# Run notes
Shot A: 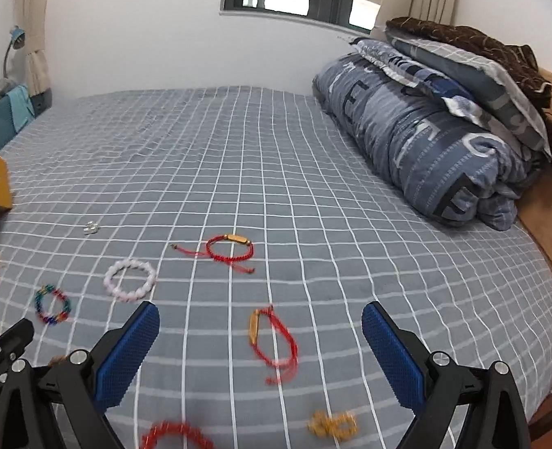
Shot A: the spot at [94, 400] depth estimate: 4.3 centimetres
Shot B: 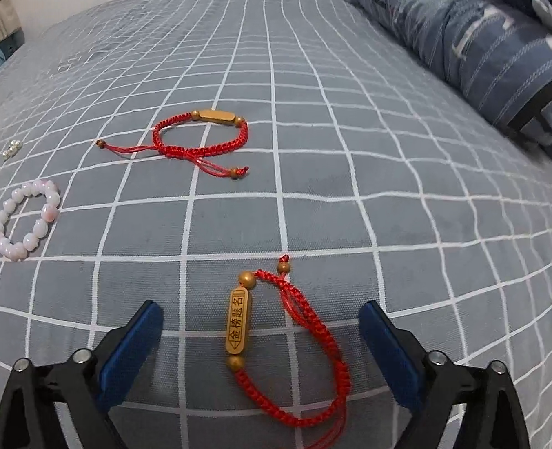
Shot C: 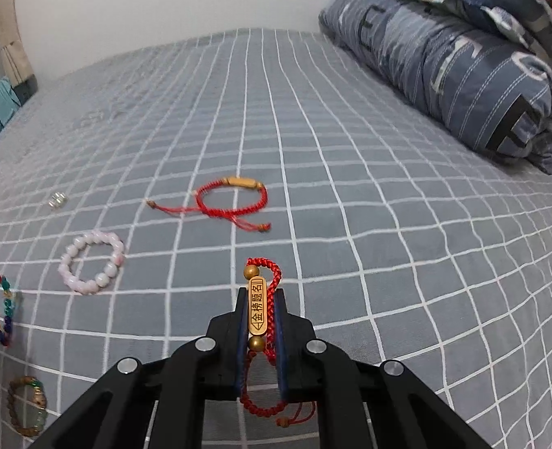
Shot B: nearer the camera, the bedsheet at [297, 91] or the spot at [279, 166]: The spot at [279, 166]
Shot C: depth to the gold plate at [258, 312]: 9.8 centimetres
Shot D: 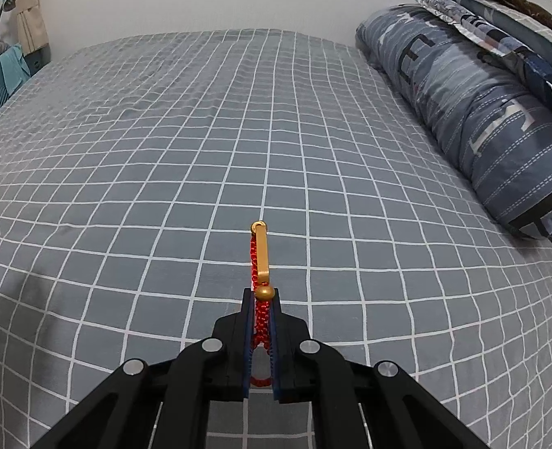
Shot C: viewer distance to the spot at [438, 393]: 12.0 centimetres
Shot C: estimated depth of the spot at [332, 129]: 35.0 centimetres
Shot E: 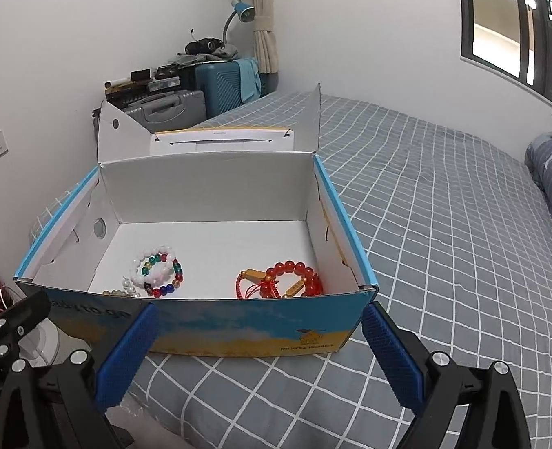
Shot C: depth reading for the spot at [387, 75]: 53.9 centimetres
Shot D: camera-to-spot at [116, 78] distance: 53.0 centimetres
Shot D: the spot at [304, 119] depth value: 43.7 centimetres
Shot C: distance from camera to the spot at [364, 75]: 59.8 centimetres
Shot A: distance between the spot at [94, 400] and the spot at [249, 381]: 20.8 centimetres
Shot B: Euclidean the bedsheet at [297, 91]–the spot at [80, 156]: 20.0 centimetres
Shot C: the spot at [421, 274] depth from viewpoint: 18.2 centimetres
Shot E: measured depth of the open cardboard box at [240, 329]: 18.8 centimetres
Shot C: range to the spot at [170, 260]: 18.9 centimetres
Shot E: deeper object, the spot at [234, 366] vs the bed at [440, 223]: The bed at [440, 223]
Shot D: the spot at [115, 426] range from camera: 3.3 centimetres
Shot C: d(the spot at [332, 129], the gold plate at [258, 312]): 32.1 centimetres
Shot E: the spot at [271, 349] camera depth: 22.0 centimetres
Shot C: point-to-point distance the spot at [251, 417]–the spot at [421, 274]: 16.7 centimetres
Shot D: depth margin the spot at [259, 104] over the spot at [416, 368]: 29.0 centimetres
